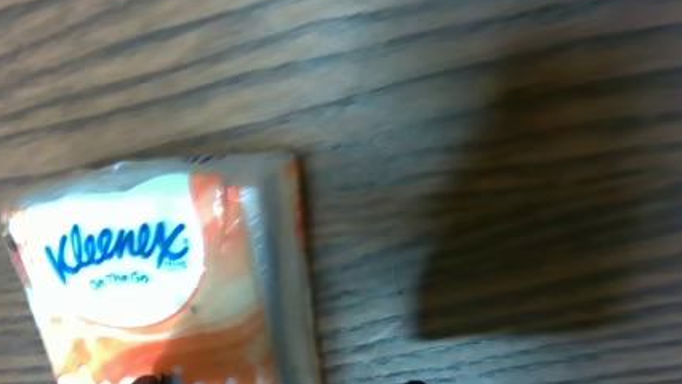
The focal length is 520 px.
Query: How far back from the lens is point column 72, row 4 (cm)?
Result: About 10.2 centimeters
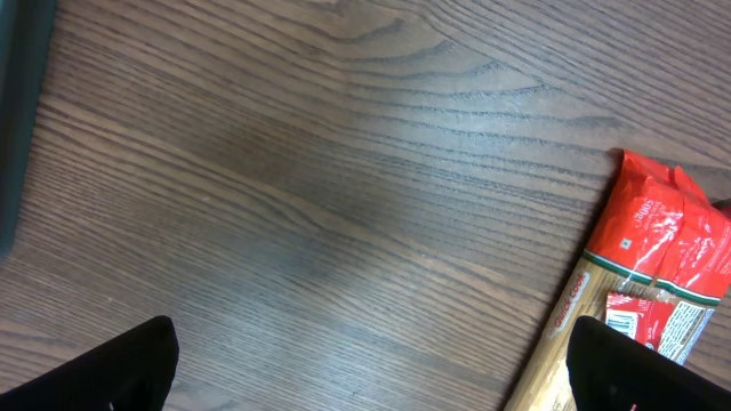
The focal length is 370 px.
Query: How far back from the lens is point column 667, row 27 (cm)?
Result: About 21.5 centimeters
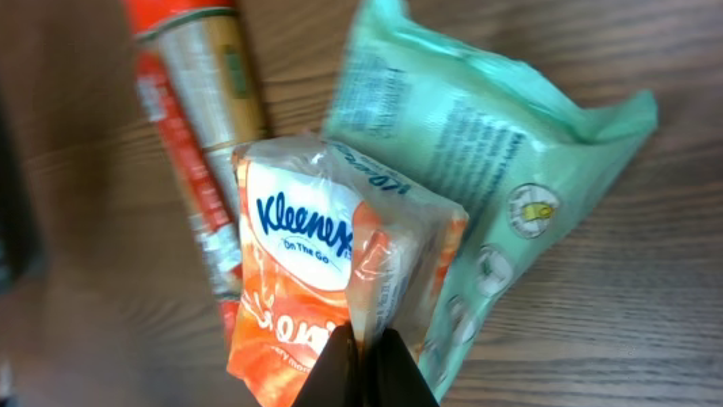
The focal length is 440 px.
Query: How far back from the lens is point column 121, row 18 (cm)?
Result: About 35.5 centimeters
